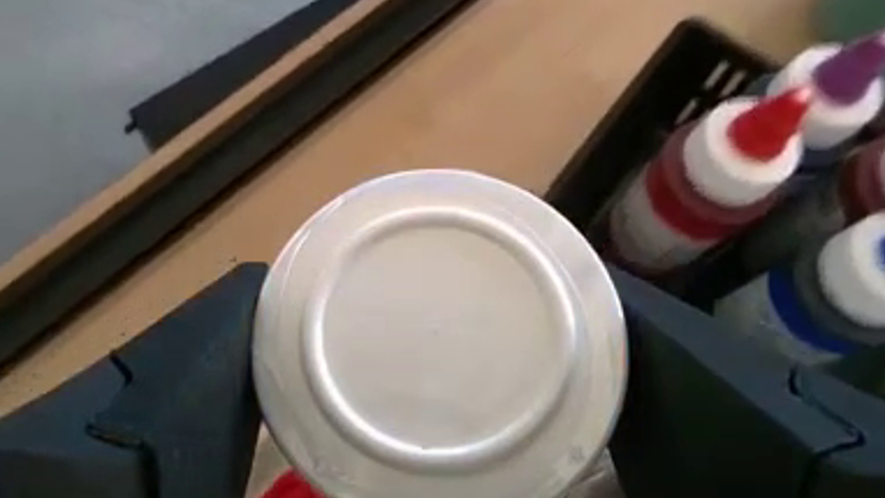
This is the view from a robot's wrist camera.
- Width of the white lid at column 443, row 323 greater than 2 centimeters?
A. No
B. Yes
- B. Yes
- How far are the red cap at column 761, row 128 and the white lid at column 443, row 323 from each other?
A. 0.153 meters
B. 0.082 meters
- A. 0.153 meters
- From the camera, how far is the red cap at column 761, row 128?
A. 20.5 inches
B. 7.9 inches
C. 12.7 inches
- B. 7.9 inches
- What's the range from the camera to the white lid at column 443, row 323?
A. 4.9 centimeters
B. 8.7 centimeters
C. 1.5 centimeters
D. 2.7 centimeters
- B. 8.7 centimeters
